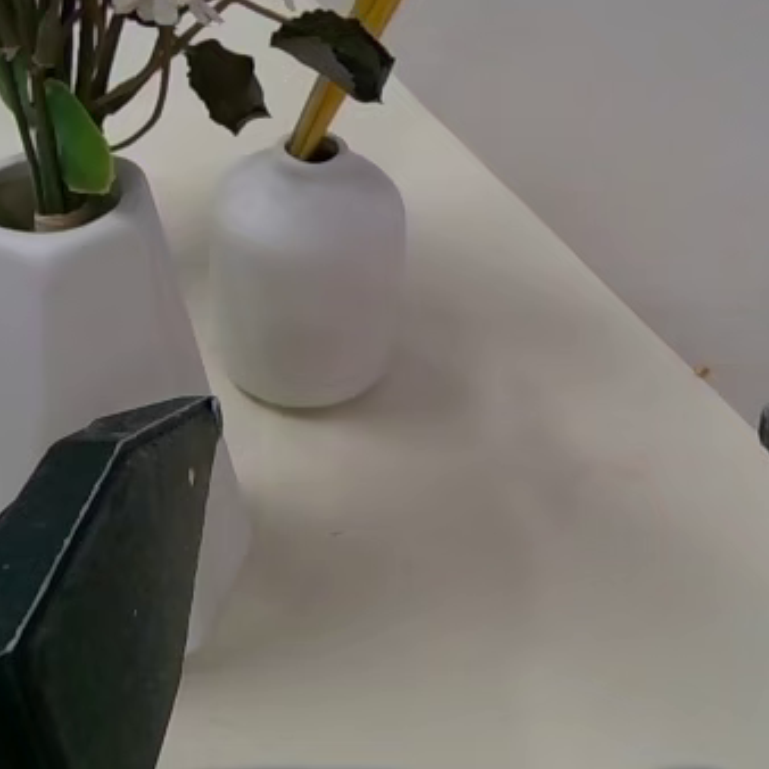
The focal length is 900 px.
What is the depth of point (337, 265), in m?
0.307
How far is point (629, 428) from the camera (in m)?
0.369
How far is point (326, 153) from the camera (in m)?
0.318
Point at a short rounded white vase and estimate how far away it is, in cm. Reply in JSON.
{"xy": [308, 235], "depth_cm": 29.9}
